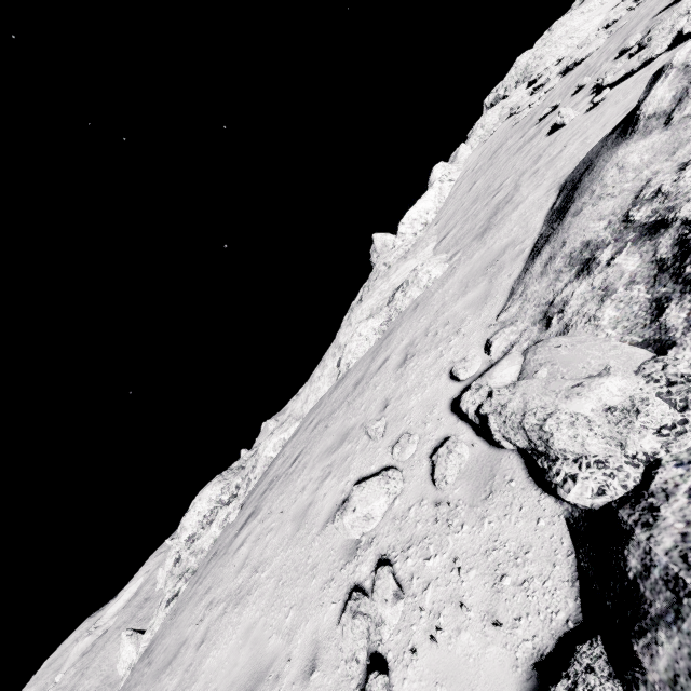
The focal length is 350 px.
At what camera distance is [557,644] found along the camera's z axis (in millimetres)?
2629

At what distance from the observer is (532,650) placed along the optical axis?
8.89ft

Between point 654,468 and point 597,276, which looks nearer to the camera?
point 654,468

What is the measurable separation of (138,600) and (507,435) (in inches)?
3417

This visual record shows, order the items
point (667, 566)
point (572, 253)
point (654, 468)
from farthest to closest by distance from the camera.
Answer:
1. point (572, 253)
2. point (654, 468)
3. point (667, 566)

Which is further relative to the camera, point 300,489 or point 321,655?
point 300,489

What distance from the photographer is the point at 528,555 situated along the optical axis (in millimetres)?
3205

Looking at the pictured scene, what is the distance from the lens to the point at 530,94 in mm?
26594

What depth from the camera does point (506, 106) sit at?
138ft

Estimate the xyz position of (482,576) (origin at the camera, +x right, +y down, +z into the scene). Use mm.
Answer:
(1336, 2256, 3381)

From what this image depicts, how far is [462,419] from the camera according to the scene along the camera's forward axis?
515cm

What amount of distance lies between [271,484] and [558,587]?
885 cm

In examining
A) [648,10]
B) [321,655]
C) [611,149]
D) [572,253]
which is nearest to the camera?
[321,655]

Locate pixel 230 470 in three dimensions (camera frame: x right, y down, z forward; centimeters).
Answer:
(-570, 618, 1712)

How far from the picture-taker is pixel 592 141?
907 cm

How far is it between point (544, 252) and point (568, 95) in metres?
14.9

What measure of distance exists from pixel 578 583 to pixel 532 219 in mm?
7779

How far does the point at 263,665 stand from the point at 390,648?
240 centimetres

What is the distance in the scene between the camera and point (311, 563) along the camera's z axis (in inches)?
218

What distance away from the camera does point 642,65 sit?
10.5 meters

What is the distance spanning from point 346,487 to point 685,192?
6252 mm

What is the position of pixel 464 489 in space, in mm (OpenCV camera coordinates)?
(1465, 1770, 4242)

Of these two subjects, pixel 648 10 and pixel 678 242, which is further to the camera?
pixel 648 10
